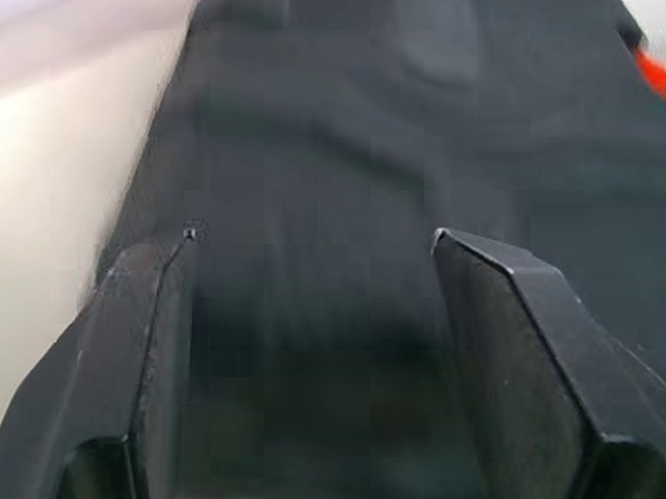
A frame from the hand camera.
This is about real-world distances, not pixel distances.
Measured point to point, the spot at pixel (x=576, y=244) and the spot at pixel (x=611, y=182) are 1.0 inches apart.
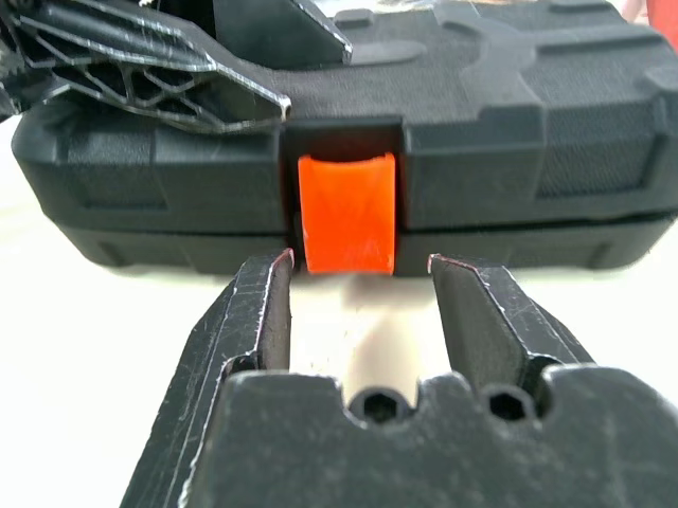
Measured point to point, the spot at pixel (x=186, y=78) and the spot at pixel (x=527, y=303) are 3.6 inches apart.
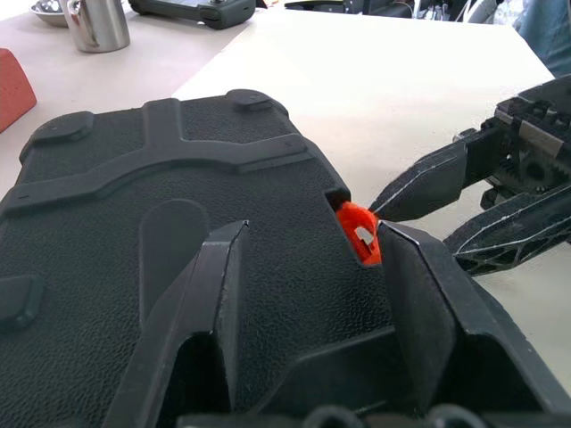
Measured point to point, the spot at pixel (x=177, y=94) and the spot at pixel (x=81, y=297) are 10.9 inches apart.
